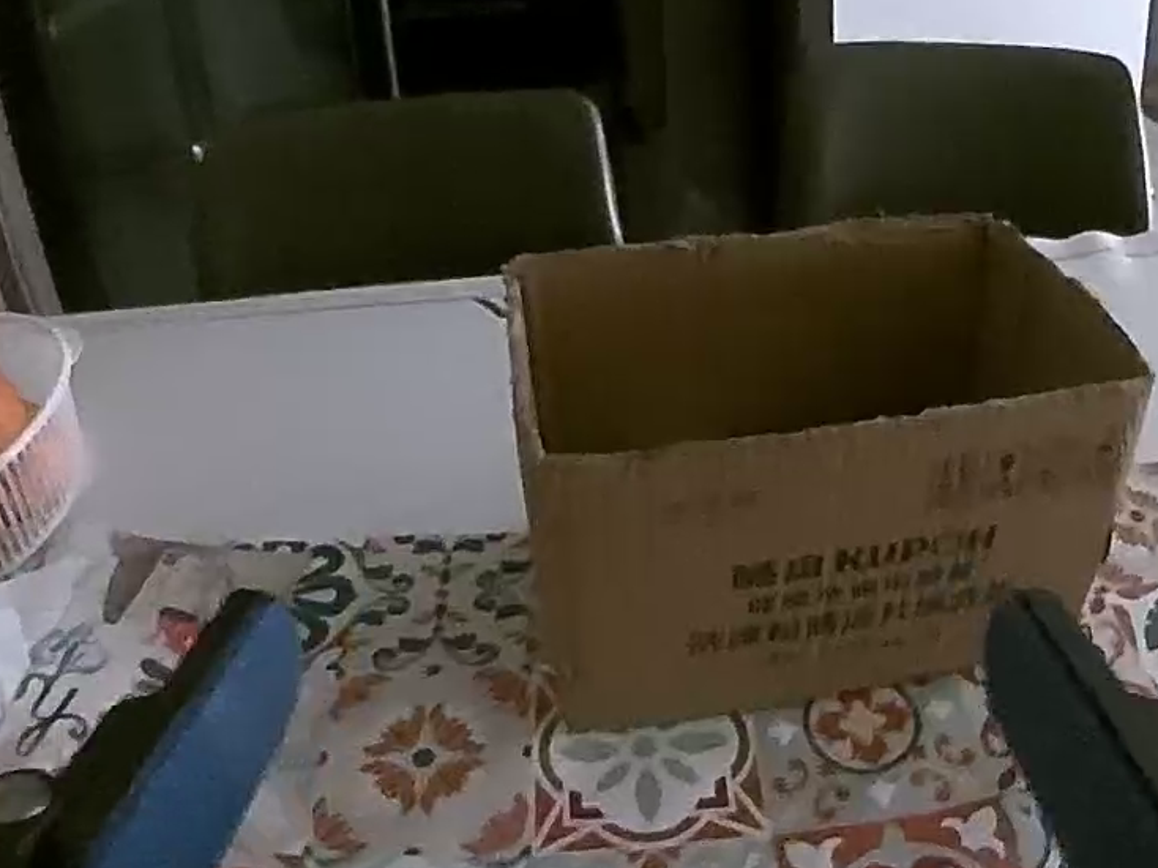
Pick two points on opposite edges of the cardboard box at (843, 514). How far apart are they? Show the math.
Real size ≈ 20.0 cm
Edges: (814, 230), (861, 683)
Size in pixels = √((861 - 814)² + (683 - 230)²) = 455 px
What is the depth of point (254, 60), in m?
1.545
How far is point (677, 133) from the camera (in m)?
1.797
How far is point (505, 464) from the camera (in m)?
0.544
